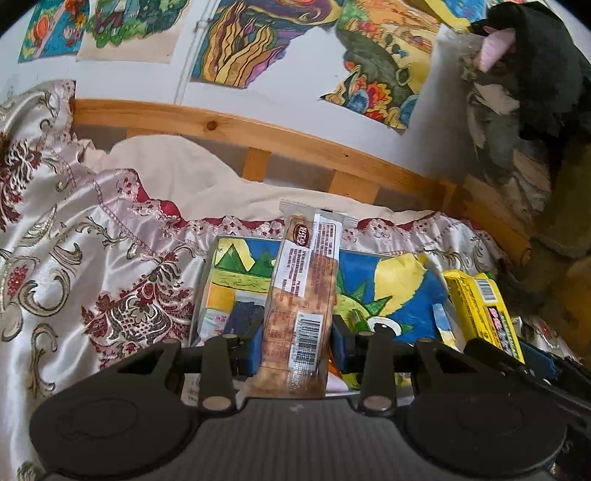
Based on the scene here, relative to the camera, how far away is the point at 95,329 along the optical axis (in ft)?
0.69

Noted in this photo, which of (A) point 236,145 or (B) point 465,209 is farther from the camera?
(B) point 465,209

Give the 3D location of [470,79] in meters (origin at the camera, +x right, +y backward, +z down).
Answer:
(0.408, -0.451, -0.420)

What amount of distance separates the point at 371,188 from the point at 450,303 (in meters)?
0.33

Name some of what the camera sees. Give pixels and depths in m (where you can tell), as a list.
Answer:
- clear cracker packet [300,295]
- painted tray [399,292]: 0.430 m

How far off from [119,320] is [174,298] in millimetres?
79

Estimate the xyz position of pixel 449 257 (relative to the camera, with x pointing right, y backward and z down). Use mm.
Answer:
(292, -473, 1)

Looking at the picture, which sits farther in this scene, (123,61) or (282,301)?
(123,61)

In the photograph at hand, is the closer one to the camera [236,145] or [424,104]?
[236,145]

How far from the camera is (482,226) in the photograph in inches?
21.87

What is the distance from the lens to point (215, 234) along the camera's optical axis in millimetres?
412

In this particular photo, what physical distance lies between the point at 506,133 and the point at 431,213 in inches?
10.47

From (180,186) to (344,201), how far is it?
1.053 feet

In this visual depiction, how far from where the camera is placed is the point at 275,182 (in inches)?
21.92

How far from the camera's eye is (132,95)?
43.4cm

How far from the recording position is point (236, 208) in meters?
0.46

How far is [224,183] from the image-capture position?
47.4 centimetres

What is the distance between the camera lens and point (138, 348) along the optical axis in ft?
0.75
